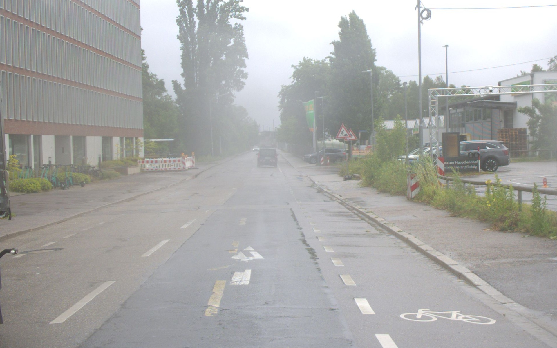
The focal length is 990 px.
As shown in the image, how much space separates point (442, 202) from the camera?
1039 inches

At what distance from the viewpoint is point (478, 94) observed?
3486 cm

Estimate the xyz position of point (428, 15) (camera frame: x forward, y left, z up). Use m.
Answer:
(30.47, -4.66, 4.72)

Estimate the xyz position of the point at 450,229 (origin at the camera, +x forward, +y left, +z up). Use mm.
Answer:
(18501, -3231, -1093)

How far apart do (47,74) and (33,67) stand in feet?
10.1

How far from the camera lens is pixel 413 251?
52.3 ft

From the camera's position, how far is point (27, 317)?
8.92 meters

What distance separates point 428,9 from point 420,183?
17.5 ft

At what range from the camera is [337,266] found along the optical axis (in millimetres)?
12876

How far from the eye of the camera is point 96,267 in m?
12.9

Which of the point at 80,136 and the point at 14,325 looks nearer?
the point at 14,325

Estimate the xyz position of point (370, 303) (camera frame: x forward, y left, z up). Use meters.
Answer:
(10.00, -0.95, -1.33)

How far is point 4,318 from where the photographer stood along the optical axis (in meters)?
8.92

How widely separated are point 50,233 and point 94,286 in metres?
9.70

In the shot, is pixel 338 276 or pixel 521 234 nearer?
pixel 338 276

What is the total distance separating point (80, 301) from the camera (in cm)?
985

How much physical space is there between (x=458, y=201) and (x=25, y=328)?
1582 cm

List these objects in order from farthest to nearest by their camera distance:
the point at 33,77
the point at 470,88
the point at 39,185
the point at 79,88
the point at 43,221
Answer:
the point at 79,88, the point at 33,77, the point at 39,185, the point at 470,88, the point at 43,221

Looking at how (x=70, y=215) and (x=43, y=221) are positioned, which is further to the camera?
(x=70, y=215)

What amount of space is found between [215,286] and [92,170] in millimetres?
48930

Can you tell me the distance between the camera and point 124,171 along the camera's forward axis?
7088 cm

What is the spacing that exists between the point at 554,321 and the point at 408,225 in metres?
10.4

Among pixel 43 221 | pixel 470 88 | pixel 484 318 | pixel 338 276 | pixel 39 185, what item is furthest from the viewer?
pixel 39 185
